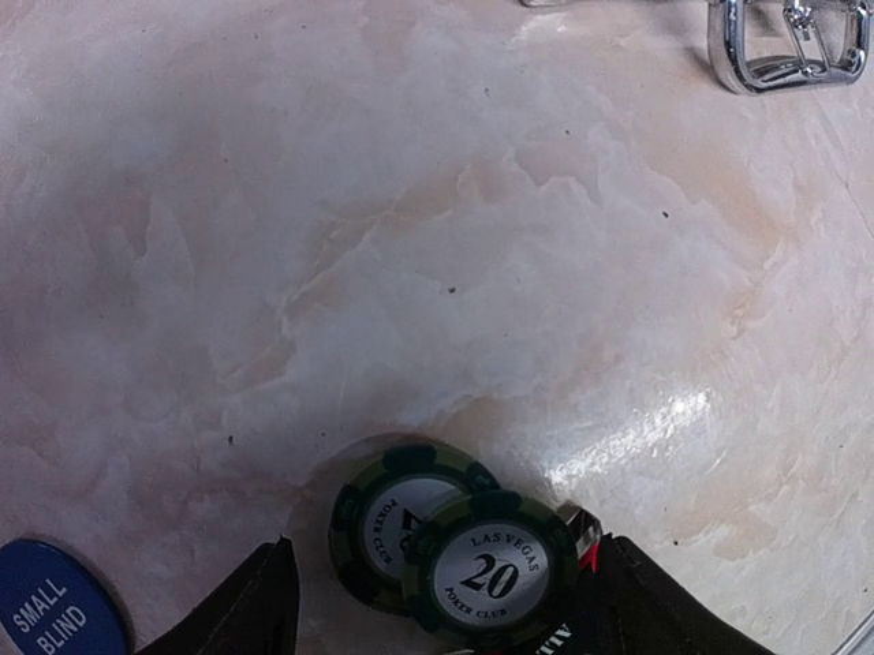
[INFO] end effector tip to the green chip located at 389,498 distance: 0.019 m
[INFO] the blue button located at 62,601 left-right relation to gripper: Left
